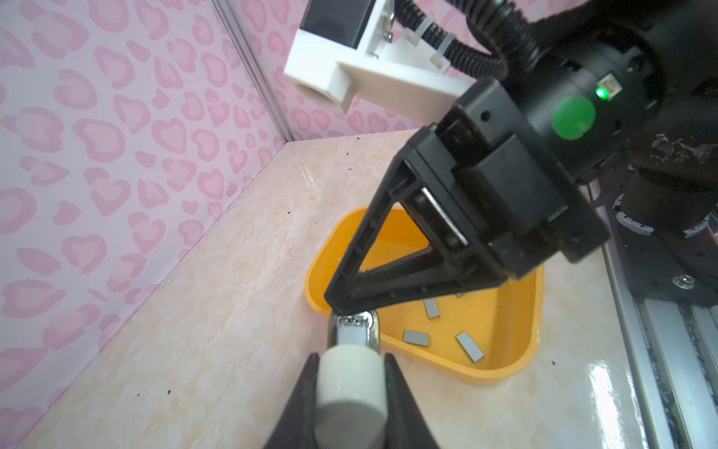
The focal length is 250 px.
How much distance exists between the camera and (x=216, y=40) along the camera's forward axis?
24.80 inches

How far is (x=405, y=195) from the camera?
0.348 ft

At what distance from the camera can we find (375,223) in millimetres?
114

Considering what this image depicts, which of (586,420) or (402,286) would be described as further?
(586,420)

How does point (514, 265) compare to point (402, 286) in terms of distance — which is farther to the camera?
point (402, 286)

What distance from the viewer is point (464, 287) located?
107 mm

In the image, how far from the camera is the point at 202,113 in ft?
2.010

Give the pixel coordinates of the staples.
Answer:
(415,338)

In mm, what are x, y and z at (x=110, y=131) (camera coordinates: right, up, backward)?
(-449, 163, -472)

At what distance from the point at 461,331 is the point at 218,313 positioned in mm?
369

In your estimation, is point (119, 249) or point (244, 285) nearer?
point (244, 285)

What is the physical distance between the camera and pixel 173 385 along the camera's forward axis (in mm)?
354

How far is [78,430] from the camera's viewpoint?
355mm

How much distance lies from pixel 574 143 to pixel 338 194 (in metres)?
0.450

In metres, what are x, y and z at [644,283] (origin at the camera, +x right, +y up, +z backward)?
(0.293, -0.054, -0.248)

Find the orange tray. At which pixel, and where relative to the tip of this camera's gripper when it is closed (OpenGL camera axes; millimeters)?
(487, 375), offset (108, -59, -101)

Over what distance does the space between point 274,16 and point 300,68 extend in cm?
66.1

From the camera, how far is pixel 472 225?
3.92 inches

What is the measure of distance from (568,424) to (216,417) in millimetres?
364
